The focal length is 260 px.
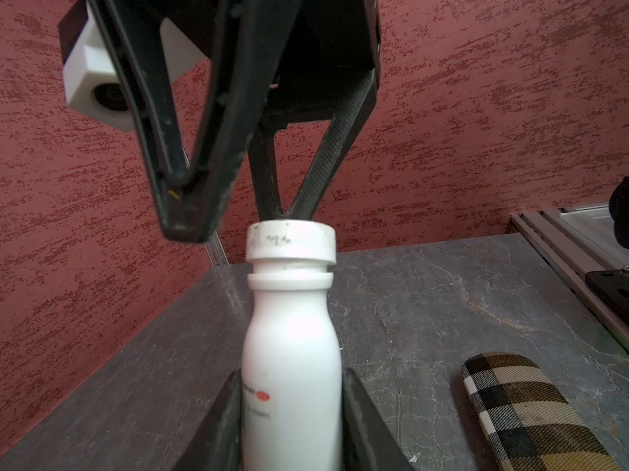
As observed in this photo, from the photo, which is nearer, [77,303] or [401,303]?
[401,303]

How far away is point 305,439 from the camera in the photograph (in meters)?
0.074

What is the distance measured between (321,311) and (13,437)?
1.913ft

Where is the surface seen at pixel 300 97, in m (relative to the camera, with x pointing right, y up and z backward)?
(-0.007, 0.057, -0.117)

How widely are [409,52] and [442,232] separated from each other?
338 mm

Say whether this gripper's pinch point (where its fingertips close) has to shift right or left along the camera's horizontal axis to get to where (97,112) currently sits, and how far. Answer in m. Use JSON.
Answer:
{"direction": "left", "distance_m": 0.103}

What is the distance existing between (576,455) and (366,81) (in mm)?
247

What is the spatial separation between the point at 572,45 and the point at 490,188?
22.1 centimetres

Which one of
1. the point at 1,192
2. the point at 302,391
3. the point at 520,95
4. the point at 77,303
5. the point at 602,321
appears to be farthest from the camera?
the point at 520,95

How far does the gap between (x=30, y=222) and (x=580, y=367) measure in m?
0.738

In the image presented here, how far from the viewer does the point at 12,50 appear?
1.298 ft

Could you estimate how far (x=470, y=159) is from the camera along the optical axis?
0.537 meters

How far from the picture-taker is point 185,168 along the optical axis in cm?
6.7

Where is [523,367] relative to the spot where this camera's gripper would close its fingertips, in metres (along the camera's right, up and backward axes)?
(0.184, -0.054, -0.147)

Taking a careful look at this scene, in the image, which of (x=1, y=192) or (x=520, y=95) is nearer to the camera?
(x=1, y=192)

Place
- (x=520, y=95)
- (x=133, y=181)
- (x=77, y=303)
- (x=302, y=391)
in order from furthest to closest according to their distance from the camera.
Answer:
(x=133, y=181) → (x=520, y=95) → (x=77, y=303) → (x=302, y=391)

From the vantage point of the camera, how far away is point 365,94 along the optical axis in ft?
0.356

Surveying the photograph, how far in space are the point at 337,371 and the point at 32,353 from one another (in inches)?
22.10

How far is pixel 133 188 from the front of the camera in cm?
57.4

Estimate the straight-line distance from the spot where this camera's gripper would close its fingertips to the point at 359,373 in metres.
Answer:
0.252

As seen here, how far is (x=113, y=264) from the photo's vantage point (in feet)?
1.691

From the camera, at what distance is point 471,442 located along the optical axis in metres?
0.234

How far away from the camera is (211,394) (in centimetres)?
33.8

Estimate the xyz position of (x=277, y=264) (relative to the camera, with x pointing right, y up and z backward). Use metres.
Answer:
(-0.012, -0.008, -0.081)

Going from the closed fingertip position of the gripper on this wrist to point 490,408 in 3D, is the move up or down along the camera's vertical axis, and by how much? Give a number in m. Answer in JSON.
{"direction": "down", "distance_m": 0.077}

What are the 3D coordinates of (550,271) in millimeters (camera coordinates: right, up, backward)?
(319, -46, -393)

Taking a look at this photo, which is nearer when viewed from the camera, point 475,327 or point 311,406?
point 311,406
